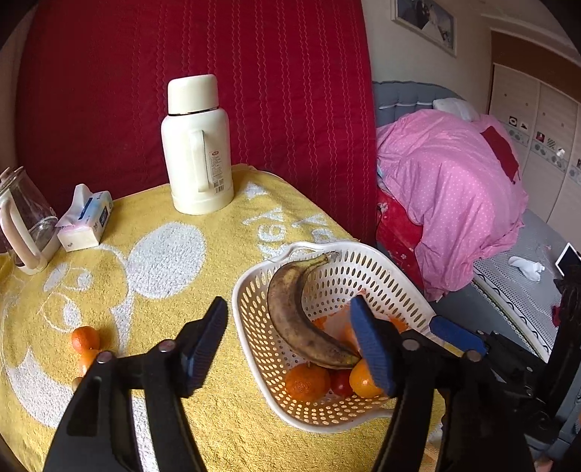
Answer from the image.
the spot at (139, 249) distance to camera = 31.2 centimeters
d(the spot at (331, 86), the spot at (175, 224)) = 93.2 centimeters
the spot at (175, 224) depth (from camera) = 36.3 centimeters
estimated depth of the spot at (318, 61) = 81.6 centimeters
